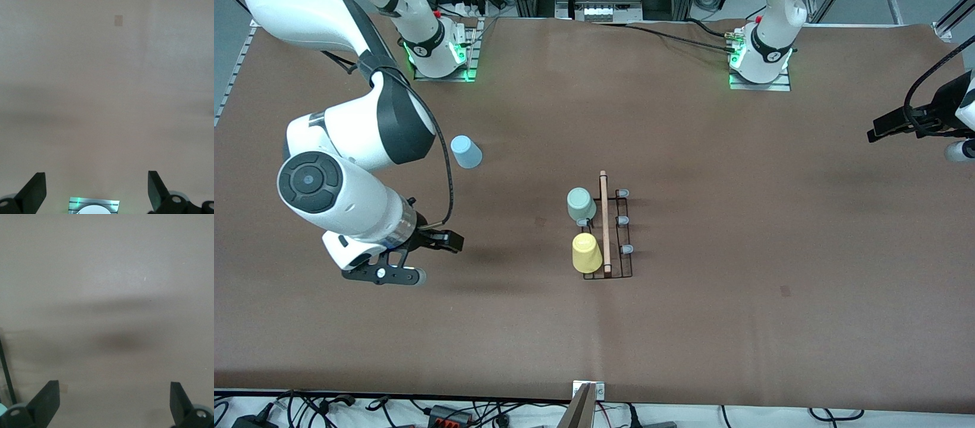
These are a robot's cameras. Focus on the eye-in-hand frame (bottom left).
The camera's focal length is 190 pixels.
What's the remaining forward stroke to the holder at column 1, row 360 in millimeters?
277mm.
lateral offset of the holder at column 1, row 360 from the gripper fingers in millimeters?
Left by 289mm.
